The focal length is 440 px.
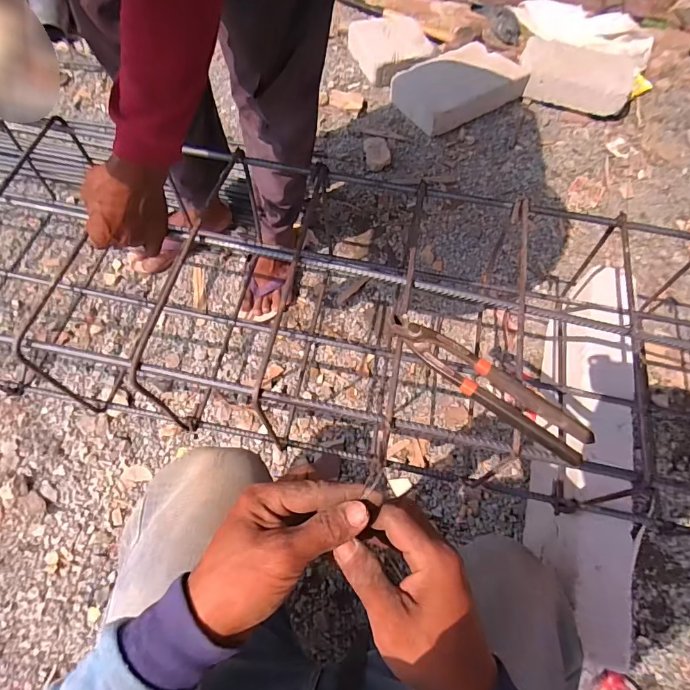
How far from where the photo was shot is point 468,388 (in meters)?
0.436

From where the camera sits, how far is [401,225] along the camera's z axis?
3.457ft

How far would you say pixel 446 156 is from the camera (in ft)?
3.768

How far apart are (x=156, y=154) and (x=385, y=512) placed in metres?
0.391

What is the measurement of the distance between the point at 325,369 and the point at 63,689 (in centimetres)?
66.2

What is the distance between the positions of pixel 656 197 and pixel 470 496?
2.986 feet

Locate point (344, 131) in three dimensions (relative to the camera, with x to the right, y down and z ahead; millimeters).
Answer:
(-1, -570, 1186)

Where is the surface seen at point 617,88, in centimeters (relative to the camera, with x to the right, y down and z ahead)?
(73.3, -68.8, 119.2)

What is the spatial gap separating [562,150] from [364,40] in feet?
2.133

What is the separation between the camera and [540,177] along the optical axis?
1.135 metres

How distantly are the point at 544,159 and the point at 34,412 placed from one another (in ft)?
4.257

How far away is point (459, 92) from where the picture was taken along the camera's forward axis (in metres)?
1.150

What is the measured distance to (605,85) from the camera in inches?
46.98

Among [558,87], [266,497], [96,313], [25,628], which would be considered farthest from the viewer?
[558,87]

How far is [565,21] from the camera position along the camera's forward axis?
140.2 cm

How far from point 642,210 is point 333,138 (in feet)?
2.598

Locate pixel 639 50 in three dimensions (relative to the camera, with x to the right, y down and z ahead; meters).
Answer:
(0.869, -0.871, 1.313)

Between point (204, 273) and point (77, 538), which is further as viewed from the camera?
point (204, 273)

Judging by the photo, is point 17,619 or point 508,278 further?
point 508,278

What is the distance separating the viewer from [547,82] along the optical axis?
3.971 feet

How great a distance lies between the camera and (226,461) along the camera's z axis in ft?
1.745

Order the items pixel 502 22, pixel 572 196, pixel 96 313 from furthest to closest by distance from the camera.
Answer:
pixel 502 22 → pixel 572 196 → pixel 96 313

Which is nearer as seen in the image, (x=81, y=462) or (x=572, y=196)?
(x=81, y=462)
